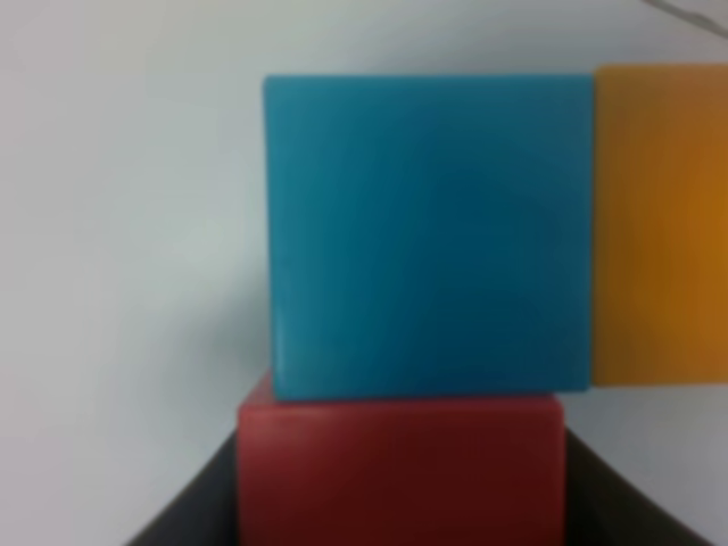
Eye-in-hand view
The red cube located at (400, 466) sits 0.100 metres from the camera.
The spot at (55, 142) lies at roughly 0.182 metres from the camera.
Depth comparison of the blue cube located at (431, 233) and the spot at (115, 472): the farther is the spot at (115, 472).
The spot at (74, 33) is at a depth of 0.180 metres.
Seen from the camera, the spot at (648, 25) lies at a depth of 0.180 metres.
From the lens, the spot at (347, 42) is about 0.181 metres away.
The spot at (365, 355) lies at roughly 0.100 metres from the camera.
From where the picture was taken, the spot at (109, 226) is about 0.185 metres away.
